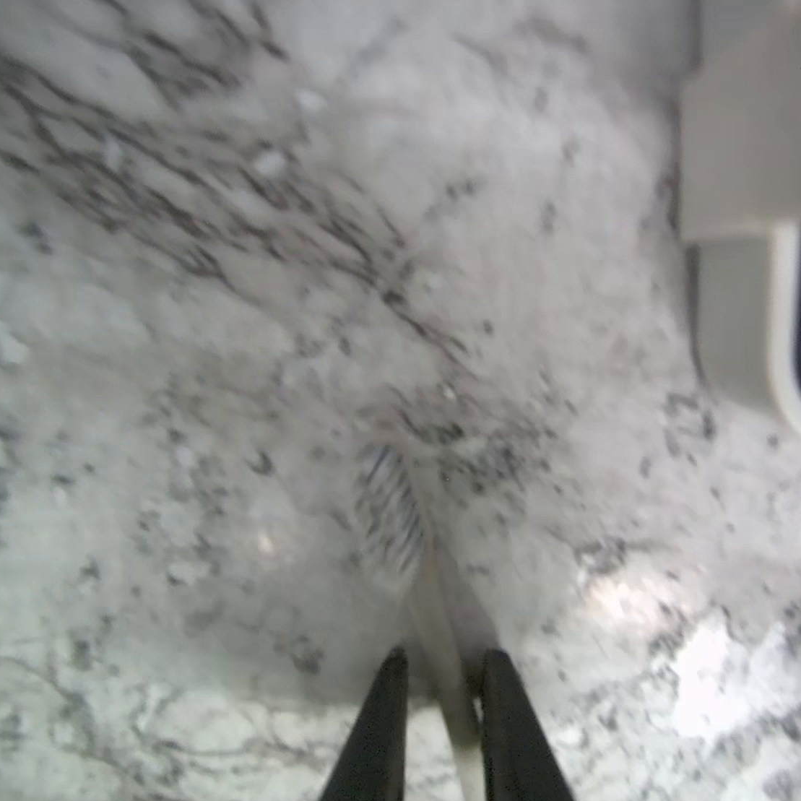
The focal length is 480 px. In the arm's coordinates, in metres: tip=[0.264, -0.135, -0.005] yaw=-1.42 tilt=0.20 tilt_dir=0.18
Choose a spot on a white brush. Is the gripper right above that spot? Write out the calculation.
White brush: pixel (422, 581)
Where the gripper would land: (435, 675)
Gap right in the picture: about -0.002 m
Gap up in the picture: about 0.027 m
Picture right, in the arm's axes = (cos(yaw), sin(yaw)) = (cos(-1.42), sin(-1.42)) = (0.150, -0.989)
Picture up, in the arm's axes = (-sin(yaw), cos(yaw)) = (0.989, 0.150)
Move = gap right * picture right + gap up * picture up = -0.002 * (0.150, -0.989) + 0.027 * (0.989, 0.150) = (0.026, 0.006) m
Goal = tip + move = (0.264, -0.135) + (0.026, 0.006) = (0.290, -0.129) m
Distance to move = sqrt(0.026^2 + 0.006^2) = 0.027 m
Lined up (within 0.02 m)? 0.027 >= 0.02, so no
